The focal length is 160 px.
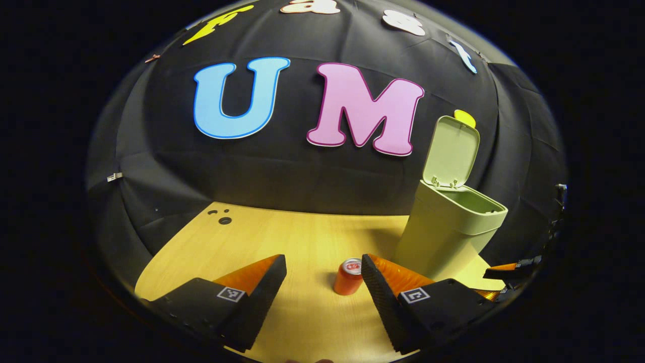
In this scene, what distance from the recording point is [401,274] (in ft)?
0.331

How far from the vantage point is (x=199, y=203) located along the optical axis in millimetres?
560

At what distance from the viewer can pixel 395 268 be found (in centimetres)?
11.1

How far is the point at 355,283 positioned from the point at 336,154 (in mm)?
411

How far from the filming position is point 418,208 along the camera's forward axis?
327 mm

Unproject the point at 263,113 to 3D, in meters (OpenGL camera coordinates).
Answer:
(-0.178, 0.246, -0.411)

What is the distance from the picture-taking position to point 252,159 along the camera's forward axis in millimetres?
486

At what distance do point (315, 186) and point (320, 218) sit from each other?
0.541ft

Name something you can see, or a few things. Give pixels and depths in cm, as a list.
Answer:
- table (282, 237): 48.8 cm
- can (348, 276): 26.0 cm

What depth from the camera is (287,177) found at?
21.03 inches

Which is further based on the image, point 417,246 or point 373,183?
point 373,183

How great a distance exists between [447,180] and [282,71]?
23.35 inches

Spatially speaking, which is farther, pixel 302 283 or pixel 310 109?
pixel 310 109

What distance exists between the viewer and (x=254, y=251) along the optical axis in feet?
1.308

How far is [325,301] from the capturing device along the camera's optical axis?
27.4 cm

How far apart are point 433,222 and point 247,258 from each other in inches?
18.40

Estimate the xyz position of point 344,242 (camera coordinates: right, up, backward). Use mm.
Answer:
(69, -210, -500)

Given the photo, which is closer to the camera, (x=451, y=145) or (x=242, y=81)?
(x=451, y=145)
